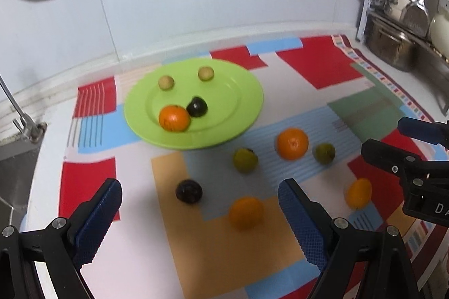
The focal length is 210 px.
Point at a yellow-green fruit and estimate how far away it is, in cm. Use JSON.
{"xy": [244, 159], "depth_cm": 22.3}
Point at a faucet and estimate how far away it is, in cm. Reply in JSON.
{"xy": [30, 130], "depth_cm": 30.9}
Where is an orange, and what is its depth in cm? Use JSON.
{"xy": [293, 141], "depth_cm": 22.1}
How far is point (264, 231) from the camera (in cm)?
18.2
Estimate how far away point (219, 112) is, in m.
0.304
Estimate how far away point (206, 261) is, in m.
0.167
